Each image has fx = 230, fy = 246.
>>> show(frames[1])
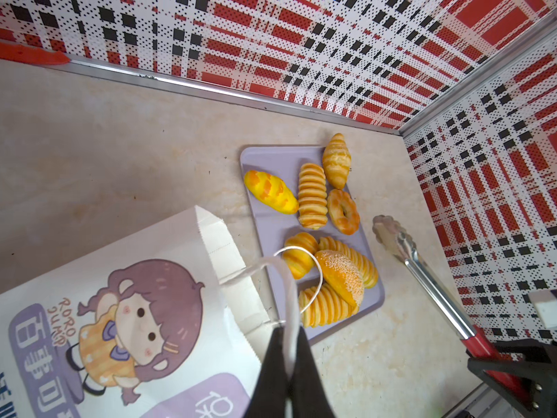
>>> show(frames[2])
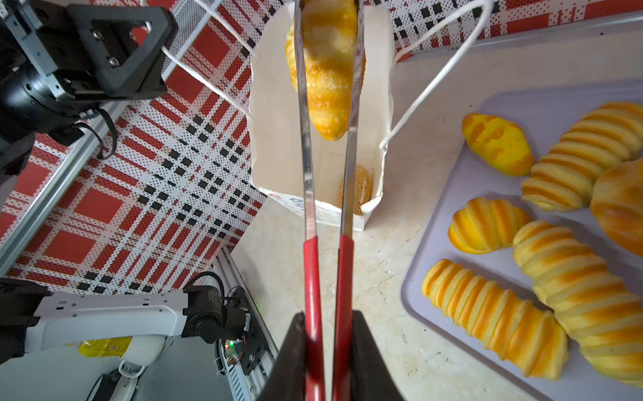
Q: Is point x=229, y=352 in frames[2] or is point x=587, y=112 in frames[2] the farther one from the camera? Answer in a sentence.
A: Of point x=229, y=352 in frames[2] and point x=587, y=112 in frames[2], the one farther from the camera is point x=229, y=352 in frames[2].
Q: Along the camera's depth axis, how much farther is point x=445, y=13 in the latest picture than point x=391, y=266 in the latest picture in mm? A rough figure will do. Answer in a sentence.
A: From the viewpoint, point x=445, y=13 in the latest picture is farther than point x=391, y=266 in the latest picture by approximately 129 mm.
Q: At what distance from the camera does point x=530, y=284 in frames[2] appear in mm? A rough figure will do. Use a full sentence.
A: The distance between the camera and point x=530, y=284 in frames[2] comes out to 268 mm.
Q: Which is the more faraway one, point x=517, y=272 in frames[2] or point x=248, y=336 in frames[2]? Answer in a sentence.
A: Of point x=517, y=272 in frames[2] and point x=248, y=336 in frames[2], the more distant from the viewpoint is point x=248, y=336 in frames[2].
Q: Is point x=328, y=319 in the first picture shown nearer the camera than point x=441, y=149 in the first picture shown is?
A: Yep.
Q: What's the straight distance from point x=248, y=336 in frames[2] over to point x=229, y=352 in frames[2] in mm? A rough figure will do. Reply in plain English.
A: Straight-line distance, point x=248, y=336 in frames[2] to point x=229, y=352 in frames[2]: 63 mm.
